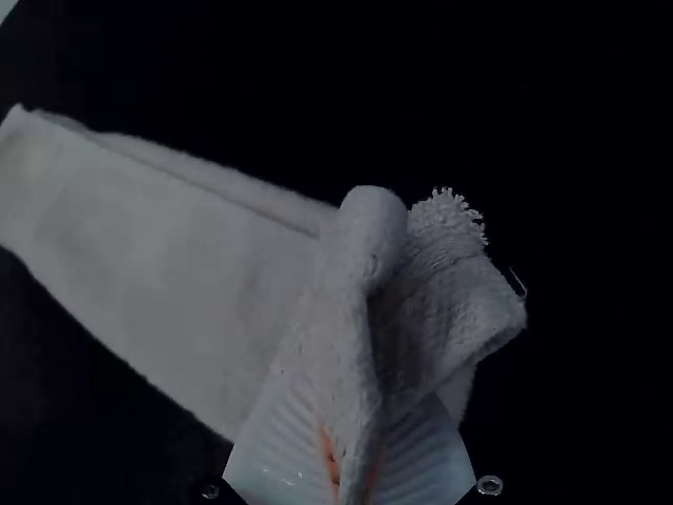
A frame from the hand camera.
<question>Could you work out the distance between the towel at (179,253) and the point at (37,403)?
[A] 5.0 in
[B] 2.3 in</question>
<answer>[A]</answer>
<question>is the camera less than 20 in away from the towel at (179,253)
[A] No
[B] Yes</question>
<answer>[B]</answer>
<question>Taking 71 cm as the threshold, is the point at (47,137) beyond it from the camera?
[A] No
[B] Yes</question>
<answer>[A]</answer>
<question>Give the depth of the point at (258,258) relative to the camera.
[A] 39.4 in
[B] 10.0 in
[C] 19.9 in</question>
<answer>[B]</answer>
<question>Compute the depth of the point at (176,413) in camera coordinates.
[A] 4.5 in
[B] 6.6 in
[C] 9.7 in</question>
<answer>[C]</answer>
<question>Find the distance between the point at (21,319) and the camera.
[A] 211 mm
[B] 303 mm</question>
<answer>[B]</answer>
